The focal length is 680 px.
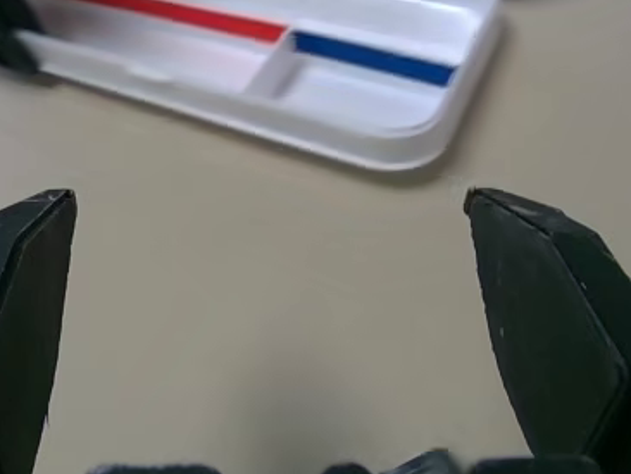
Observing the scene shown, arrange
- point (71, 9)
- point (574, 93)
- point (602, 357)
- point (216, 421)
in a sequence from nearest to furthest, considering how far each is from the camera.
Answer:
1. point (602, 357)
2. point (216, 421)
3. point (574, 93)
4. point (71, 9)

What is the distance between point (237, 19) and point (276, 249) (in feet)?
0.331

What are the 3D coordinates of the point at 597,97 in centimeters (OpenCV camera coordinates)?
(8.6, -4.3, 21.8)

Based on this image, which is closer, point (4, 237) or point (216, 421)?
point (4, 237)

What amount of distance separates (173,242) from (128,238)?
1.5 centimetres

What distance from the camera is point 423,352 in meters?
0.185

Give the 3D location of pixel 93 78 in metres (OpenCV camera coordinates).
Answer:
(-0.083, -0.059, 0.243)

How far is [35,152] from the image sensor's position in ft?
0.757

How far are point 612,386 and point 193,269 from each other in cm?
13.9

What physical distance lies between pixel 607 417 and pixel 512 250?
31 mm

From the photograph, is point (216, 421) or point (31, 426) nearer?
point (31, 426)

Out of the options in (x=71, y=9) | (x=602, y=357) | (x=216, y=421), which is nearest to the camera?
(x=602, y=357)

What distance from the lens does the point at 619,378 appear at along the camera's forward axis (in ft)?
0.269

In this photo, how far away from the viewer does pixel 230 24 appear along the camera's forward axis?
0.833ft

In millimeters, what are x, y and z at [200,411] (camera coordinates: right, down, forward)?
(-31, 46, 182)

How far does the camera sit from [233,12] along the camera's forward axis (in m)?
0.258

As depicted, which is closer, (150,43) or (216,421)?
(216,421)

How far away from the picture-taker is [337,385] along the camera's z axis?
0.182 m

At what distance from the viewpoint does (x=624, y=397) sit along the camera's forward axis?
82mm

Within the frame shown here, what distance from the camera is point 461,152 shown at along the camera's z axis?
217mm

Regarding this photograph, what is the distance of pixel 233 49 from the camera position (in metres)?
0.251

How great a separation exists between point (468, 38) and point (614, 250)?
8.8cm

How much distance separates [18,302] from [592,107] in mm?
185
